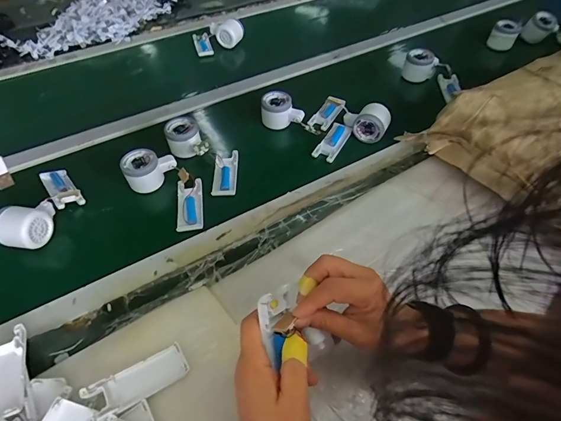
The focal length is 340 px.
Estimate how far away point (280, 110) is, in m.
0.651
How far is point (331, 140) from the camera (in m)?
0.635
